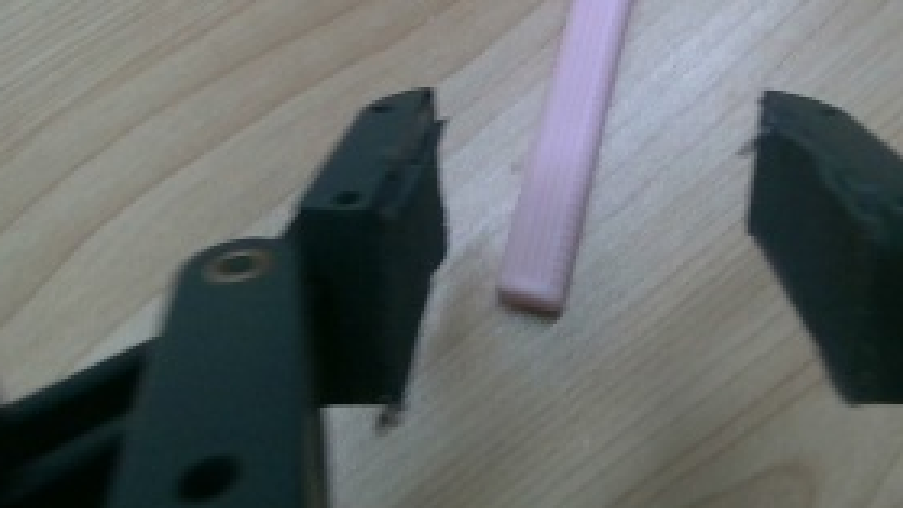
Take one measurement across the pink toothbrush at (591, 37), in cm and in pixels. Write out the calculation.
True size: about 1.2 cm
Edge pixels: (565, 31), (621, 44)
Apparent size = sqrt((621 - 565)^2 + (44 - 31)^2) = 57 px
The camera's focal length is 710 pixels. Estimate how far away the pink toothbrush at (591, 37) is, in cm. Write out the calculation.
Depth = focal length * true size / apparent size = 710 * 1.2 / 57 = 14.9 cm
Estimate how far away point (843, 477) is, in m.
0.122
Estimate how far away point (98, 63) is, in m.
0.148
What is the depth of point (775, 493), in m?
0.121
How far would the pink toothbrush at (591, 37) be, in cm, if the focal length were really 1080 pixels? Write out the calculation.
Depth = focal length * true size / apparent size = 1080 * 1.2 / 57 = 22.7 cm
